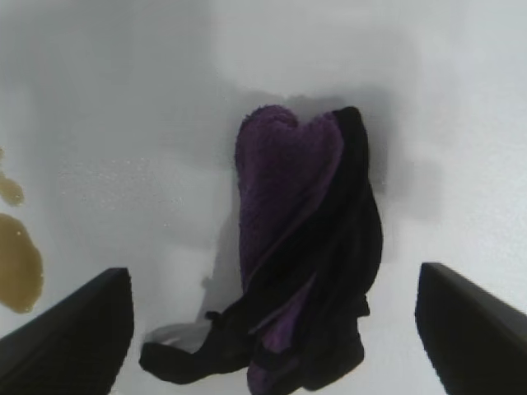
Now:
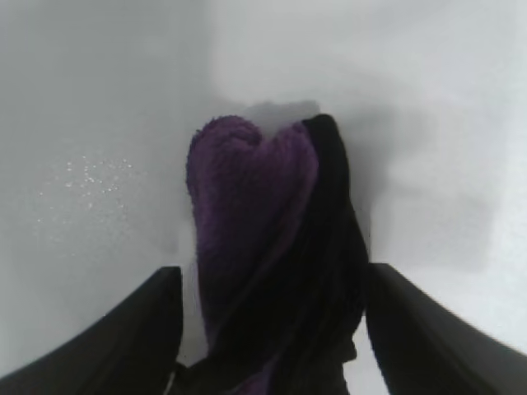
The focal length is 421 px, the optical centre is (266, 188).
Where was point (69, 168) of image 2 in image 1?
[130, 148]
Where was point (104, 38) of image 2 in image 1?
[166, 40]
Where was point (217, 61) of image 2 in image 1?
[260, 61]
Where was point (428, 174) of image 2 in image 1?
[434, 158]
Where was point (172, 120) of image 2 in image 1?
[220, 109]
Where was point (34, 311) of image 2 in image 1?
[89, 273]
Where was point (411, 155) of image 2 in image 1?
[420, 142]
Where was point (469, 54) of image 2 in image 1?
[470, 59]
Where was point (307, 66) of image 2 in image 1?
[335, 66]
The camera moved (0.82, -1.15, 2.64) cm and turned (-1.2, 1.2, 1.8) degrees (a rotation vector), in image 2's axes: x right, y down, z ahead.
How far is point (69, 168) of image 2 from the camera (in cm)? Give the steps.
Match in image 1: (130, 148)
Lens distortion: small
Without the rotation = (130, 148) rotated by (1.2, -1.2, -1.8) degrees = (119, 143)
Disparity in x = 119 − 69 = 50 px
Pixels from centre = 119 − 266 = -147 px
Depth = (focal length × move right − pixels from centre × move ahead) / disparity = (421 × 0.82 − (-147) × 2.64) / 50 = (345.22 − (-388.08)) / 50 = 733.3 / 50 = 14.7 cm
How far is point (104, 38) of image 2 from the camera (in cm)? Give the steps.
Match in image 1: (166, 40)
Lens distortion: small
Without the rotation = (166, 40) rotated by (1.2, -1.2, -1.8) degrees = (151, 33)
Disparity in x = 151 − 104 = 47 px
Pixels from centre = 151 − 266 = -115 px
Depth = (focal length × move right − pixels from centre × move ahead) / disparity = (421 × 0.82 − (-115) × 2.64) / 47 = (345.22 − (-303.6)) / 47 = 648.82 / 47 = 13.8 cm
